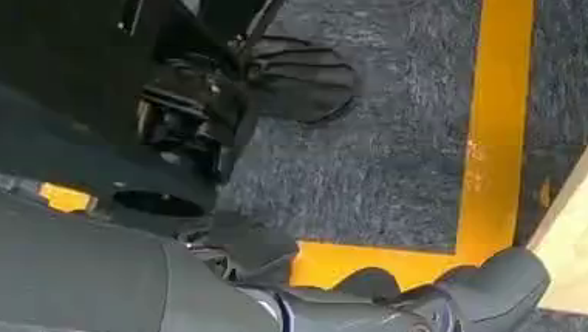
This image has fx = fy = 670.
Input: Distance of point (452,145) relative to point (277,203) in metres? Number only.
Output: 0.218
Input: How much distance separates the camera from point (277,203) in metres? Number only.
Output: 0.799
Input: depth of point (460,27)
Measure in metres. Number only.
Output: 0.834
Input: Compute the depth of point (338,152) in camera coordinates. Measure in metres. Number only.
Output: 0.807
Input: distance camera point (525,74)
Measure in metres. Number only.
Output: 0.803
